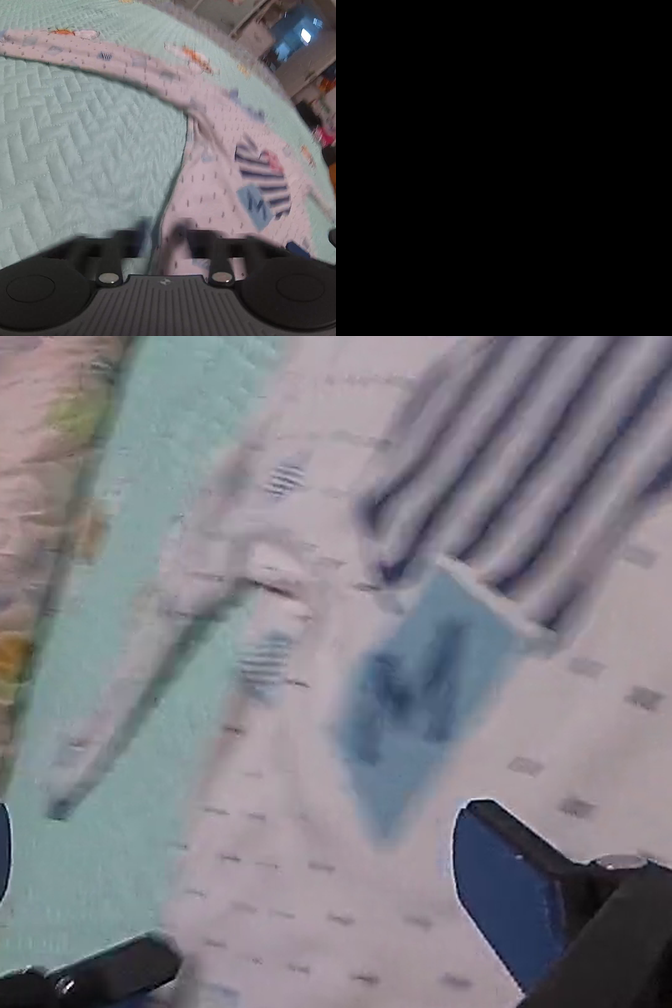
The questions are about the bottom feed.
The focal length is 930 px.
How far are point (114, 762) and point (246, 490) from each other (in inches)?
7.68

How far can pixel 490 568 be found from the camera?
229 millimetres

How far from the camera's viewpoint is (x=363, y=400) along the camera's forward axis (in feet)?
1.132

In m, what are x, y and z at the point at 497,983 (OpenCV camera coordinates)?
(0.032, 0.060, 0.173)

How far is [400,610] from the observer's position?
26.6 cm

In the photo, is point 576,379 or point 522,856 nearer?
point 522,856

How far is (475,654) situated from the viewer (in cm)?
22.4

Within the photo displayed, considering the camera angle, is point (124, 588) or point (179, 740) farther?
point (124, 588)

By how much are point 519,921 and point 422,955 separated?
10.0 cm

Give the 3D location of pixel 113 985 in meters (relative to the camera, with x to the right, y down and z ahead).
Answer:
(-0.069, 0.101, 0.281)

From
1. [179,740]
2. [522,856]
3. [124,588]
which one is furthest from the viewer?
[124,588]

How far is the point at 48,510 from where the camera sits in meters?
1.082

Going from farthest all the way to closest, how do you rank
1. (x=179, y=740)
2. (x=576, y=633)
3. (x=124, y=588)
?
(x=124, y=588) > (x=179, y=740) > (x=576, y=633)

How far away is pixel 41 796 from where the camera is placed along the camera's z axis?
2.401 ft

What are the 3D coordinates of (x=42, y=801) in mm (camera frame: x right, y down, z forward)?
(-235, 107, 726)

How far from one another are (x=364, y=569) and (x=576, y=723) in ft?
0.426

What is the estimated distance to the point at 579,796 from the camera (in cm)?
17.2

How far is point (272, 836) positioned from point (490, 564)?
4.53 inches

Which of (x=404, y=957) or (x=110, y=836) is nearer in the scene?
(x=404, y=957)

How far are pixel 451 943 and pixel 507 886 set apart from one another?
8.8 centimetres

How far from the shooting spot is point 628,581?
0.584 ft

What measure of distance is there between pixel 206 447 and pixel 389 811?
1.397 feet

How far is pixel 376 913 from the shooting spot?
0.223 meters
